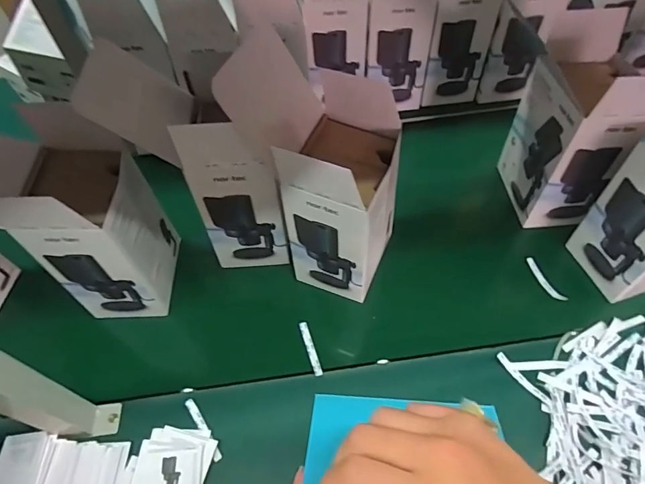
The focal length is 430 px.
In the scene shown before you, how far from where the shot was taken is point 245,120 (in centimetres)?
47.8

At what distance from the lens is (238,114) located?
47.2 cm

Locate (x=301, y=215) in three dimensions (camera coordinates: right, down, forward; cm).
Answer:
(-2.7, -3.4, 55.5)

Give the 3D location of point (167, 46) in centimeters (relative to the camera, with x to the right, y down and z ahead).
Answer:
(-24.2, -30.6, 67.9)

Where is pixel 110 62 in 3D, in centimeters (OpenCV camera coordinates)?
(-25.0, -21.1, 51.1)

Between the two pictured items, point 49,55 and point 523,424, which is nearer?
point 523,424

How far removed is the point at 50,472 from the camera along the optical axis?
53.1 centimetres

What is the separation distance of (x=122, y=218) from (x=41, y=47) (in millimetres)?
452

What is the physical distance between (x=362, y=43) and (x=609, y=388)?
26.78 inches

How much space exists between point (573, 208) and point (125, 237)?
675 millimetres

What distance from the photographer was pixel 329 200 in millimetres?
501

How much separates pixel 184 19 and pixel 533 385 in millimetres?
735

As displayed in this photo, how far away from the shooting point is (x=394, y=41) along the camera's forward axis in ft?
2.606

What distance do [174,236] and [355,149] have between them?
1.204 ft

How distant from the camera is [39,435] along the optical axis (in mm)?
550

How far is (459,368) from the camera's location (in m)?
0.618

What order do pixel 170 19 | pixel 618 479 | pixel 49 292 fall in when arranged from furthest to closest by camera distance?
pixel 49 292 → pixel 170 19 → pixel 618 479

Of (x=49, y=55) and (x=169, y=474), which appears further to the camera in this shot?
(x=49, y=55)

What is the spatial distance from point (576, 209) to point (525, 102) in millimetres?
190

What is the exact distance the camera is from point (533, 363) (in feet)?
1.982

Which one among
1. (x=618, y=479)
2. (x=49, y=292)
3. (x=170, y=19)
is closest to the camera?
(x=618, y=479)

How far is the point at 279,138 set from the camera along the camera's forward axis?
512 millimetres
